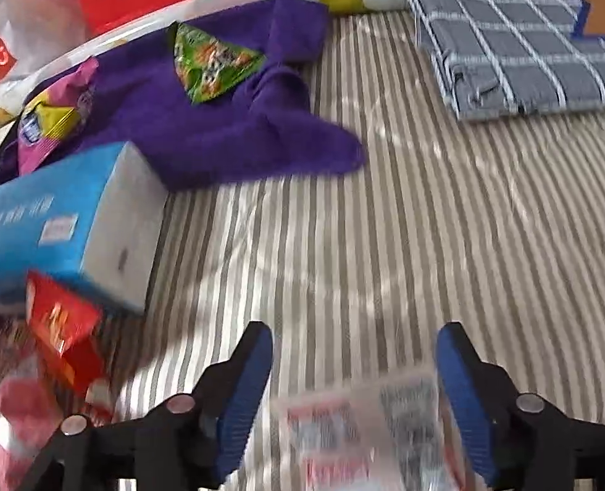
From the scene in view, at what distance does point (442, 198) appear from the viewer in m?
0.196

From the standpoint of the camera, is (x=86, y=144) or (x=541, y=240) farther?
(x=86, y=144)

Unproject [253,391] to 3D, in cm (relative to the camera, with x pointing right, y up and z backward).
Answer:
(-1.5, -4.1, -10.1)

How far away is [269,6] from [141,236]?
0.252 meters

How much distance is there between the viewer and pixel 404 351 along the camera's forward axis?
0.522ft

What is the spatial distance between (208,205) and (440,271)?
14.2 centimetres

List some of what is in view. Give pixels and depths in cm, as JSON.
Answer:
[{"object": "blue tissue box", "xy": [52, 226], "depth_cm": 17.0}, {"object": "white-and-red snack packet", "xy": [371, 459], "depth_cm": 13.7}]

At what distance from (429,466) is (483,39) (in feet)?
0.843

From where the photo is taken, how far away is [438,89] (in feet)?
0.813

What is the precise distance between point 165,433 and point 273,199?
0.545ft

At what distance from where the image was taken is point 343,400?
0.505 feet

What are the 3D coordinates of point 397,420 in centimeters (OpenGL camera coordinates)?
(3.8, -7.4, -14.4)

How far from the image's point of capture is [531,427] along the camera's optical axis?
0.207ft

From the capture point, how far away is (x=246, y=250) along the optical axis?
0.681 feet

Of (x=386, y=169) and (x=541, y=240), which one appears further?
(x=386, y=169)

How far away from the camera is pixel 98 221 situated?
16.9 cm

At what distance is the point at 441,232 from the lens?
18.6 centimetres
